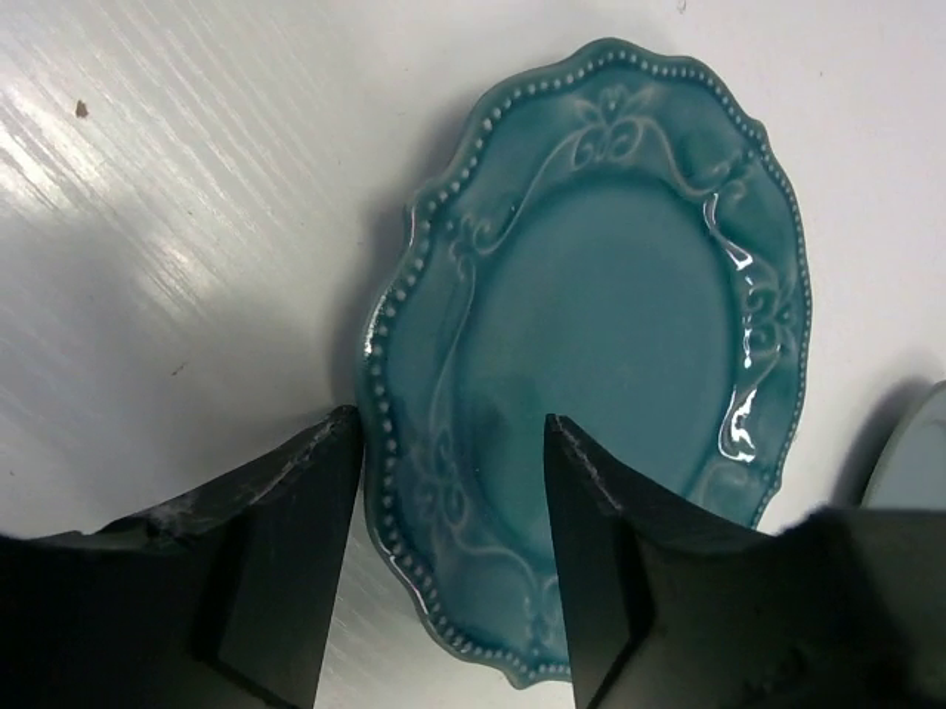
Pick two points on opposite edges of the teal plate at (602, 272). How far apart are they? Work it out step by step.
Real span ≈ 18.9 cm
Opposite edges: (497, 666), (673, 58)
Apparent span = sqrt((673 - 497)^2 + (666 - 58)^2) = 633 px
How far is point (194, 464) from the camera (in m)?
0.134
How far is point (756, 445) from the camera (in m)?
0.241
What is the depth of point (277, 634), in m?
0.092
